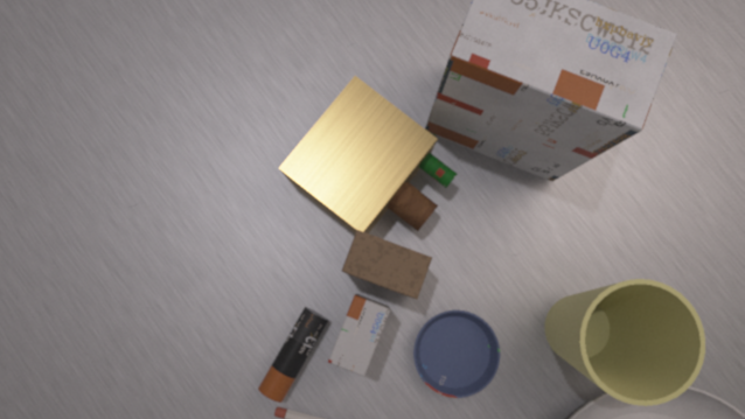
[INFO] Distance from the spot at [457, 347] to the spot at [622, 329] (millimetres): 122 mm
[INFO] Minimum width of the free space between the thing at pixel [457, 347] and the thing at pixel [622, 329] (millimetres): 38 mm
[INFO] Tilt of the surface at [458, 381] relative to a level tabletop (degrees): 2 degrees
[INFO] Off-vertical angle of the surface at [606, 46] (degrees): 90 degrees
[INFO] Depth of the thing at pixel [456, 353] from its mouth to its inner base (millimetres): 10 mm
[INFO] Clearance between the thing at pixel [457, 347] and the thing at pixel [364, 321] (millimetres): 28 mm
